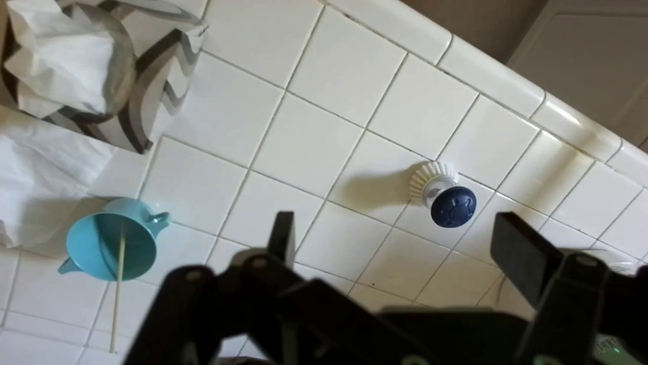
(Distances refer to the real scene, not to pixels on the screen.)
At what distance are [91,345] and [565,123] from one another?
761 millimetres

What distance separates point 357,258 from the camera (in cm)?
56.1

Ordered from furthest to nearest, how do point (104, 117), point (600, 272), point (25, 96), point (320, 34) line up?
point (320, 34) > point (104, 117) > point (25, 96) > point (600, 272)

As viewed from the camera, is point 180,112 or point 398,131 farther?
point 398,131

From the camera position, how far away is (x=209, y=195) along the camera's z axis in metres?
0.487

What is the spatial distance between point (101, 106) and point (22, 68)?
0.060 meters

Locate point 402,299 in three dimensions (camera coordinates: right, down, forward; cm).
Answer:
(12.7, 19.1, 60.9)

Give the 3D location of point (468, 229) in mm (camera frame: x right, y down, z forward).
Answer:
(216, 70, 562)

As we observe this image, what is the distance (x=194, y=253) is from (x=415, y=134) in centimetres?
34.6

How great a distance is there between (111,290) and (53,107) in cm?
35.0

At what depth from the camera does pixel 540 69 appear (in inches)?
44.94

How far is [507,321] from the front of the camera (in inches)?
3.65

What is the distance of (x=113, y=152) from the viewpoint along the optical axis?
447 millimetres

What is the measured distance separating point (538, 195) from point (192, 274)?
1.867ft

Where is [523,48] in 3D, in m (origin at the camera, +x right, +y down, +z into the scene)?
(0.662, -0.448, 1.243)

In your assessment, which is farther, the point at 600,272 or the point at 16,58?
the point at 16,58

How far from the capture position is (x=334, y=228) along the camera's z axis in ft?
1.752

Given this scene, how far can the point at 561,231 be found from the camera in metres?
0.586

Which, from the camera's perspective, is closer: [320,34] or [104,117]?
[104,117]

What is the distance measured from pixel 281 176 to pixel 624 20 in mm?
1015

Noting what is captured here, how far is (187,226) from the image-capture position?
503 mm

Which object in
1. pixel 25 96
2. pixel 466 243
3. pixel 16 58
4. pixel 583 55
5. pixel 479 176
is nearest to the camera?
pixel 16 58

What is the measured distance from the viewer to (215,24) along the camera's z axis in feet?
1.312
